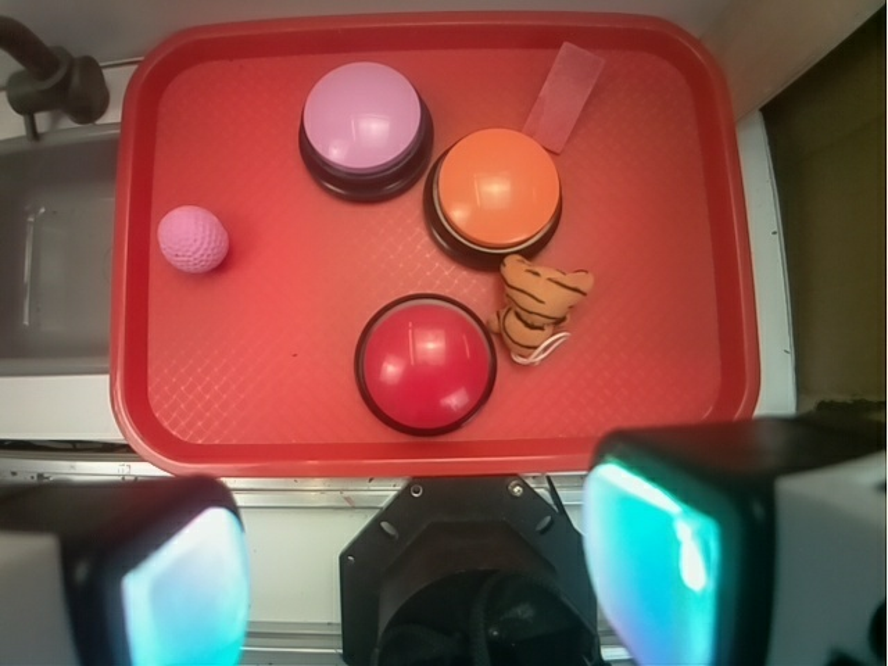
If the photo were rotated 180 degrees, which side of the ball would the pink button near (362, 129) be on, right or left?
left
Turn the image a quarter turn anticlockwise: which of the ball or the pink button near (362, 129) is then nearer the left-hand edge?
the pink button
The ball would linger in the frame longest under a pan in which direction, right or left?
left
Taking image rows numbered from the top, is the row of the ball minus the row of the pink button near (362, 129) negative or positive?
positive
